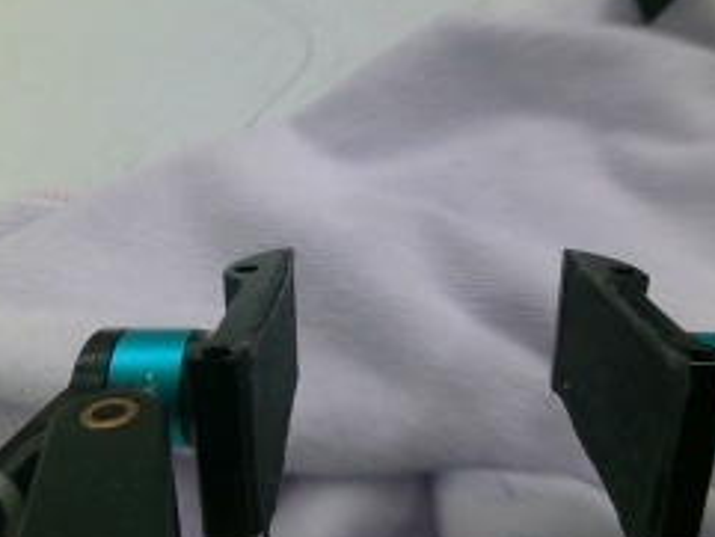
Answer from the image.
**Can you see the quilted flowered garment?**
No

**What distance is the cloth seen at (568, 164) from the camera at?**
21.4 cm

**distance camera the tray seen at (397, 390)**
No tray visible

